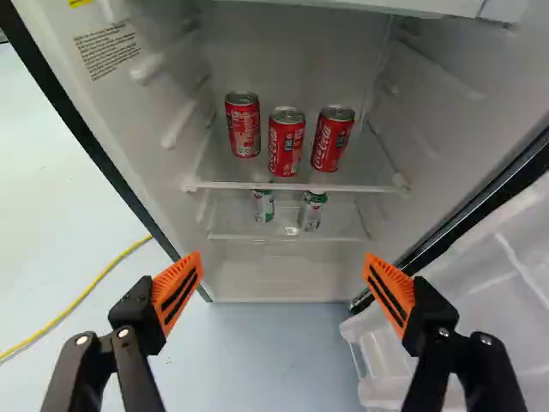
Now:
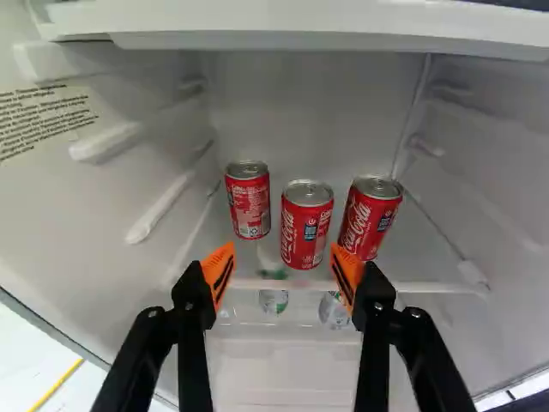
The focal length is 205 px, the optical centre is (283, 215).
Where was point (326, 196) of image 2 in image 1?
[300, 119]
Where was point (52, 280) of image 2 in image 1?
[133, 156]
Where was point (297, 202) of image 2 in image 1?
[279, 120]
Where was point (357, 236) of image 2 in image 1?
[322, 152]
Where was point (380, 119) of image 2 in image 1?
[354, 59]
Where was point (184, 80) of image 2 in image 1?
[185, 15]
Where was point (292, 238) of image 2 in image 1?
[276, 150]
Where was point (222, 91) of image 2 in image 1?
[215, 25]
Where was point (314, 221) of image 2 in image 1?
[291, 135]
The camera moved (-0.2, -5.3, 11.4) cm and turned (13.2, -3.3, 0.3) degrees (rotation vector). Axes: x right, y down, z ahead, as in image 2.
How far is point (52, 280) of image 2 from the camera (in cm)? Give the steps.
Same point in image 1: (133, 156)
Lens distortion: too large to triangulate
Estimated depth ≈ 12.8 cm
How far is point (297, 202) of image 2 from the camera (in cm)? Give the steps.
Same point in image 1: (279, 120)
Lens distortion: small
Without the rotation = (279, 120) rotated by (-13.2, 3.3, -0.3) degrees = (290, 173)
Shift in y = 173 − 202 = -29 px
Pixels from centre = 173 − 215 = -42 px
Depth = (focal length × move down − pixels from centre × move ahead) / shift = (205 × (-5.3) − (-42) × 11.4) / (-29) = (-1086.5 − (-478.8)) / (-29) = -607.7 / (-29) = 21.0 cm
